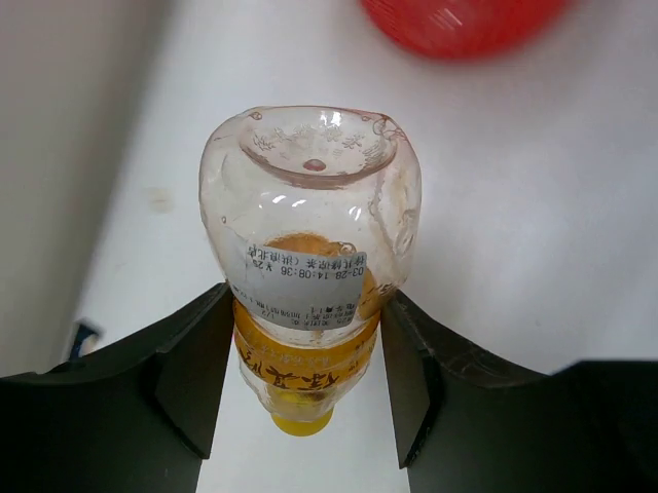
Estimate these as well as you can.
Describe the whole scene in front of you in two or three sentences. Two black gripper fingers hold a clear plastic bottle with a yellow cap, an orange band and a white printed label. Behind it is a pale, out-of-focus surface. A blurry red object is at the top, and a small dark item is at the left.
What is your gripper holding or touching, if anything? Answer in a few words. A clear plastic bottle.
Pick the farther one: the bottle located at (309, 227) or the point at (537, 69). That's the point at (537, 69).
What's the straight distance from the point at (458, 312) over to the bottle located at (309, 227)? Straight line: 24.8 centimeters.
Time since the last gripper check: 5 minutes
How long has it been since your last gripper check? It has been 5 minutes since my last gripper check.
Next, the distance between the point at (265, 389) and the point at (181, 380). The distance is about 4.9 centimeters.
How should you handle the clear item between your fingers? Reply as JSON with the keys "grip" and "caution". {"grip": "gentle but steady, with a finger on each side", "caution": "avoid squeezing hard, as the thin clear walls could dent or slip"}
